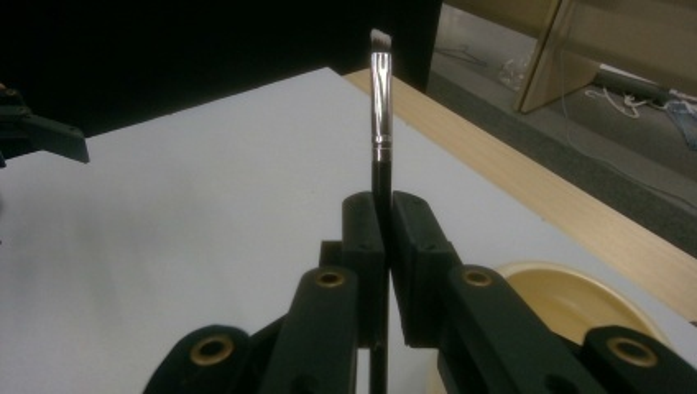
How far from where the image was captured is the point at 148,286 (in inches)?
11.48

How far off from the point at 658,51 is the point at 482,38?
122.2cm

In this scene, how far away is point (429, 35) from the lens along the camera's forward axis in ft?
4.218

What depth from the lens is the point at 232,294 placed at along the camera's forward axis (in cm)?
28.7

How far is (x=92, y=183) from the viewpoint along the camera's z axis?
0.375 metres

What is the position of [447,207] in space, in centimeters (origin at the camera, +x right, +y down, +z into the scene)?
(9.9, 1.1, 35.5)

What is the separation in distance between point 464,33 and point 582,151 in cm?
123.0

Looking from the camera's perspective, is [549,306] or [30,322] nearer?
[549,306]

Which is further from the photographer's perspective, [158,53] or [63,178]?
[158,53]

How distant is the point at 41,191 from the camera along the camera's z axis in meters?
0.366

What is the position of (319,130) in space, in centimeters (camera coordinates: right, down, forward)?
(-3.5, -8.2, 44.5)

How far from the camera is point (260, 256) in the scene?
313mm

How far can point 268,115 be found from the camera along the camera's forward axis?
0.467 metres

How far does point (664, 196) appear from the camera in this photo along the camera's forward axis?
1391 mm

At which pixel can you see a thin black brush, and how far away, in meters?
[380, 123], 0.091 meters

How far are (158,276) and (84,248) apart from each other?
81mm

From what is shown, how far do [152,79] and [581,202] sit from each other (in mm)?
811

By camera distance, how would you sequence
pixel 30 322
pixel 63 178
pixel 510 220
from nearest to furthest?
1. pixel 30 322
2. pixel 510 220
3. pixel 63 178
